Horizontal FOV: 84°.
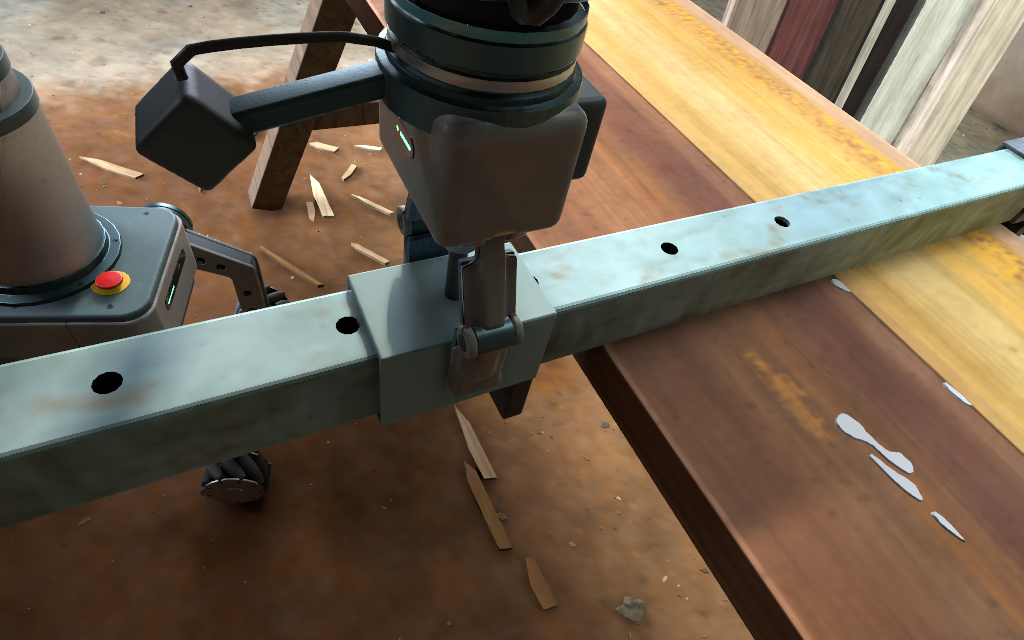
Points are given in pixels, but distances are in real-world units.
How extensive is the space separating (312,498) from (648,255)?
0.928m

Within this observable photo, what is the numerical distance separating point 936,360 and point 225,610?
1.017m

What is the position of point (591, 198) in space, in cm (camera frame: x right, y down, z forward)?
(6.1, -9.3, 43.9)

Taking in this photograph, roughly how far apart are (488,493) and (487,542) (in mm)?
95

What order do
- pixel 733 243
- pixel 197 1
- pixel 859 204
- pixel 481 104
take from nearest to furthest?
pixel 481 104 → pixel 733 243 → pixel 859 204 → pixel 197 1

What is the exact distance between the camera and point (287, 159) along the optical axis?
1.414 meters

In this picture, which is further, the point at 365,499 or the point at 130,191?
the point at 130,191

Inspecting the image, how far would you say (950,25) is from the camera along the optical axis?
1586mm

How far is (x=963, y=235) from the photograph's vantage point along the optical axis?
0.492m

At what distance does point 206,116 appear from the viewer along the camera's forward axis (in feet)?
0.521

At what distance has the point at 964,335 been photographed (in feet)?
1.329

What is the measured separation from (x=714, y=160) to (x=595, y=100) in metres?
0.338

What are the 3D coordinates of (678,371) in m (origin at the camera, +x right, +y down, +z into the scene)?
(0.099, 0.031, 0.341)

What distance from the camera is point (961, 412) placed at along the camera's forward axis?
0.356m

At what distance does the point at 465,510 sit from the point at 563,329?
2.843 ft

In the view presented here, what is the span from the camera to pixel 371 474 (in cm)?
110.2

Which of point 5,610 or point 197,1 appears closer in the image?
point 5,610

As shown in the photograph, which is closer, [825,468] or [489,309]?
[489,309]

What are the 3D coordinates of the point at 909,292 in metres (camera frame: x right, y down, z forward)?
(0.297, -0.021, 0.427)

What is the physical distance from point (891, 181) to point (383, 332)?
0.404 m

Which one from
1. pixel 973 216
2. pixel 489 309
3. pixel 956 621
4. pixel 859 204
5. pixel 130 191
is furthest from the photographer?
pixel 130 191

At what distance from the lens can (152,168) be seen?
61.68 inches

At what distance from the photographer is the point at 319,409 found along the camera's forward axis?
0.861ft
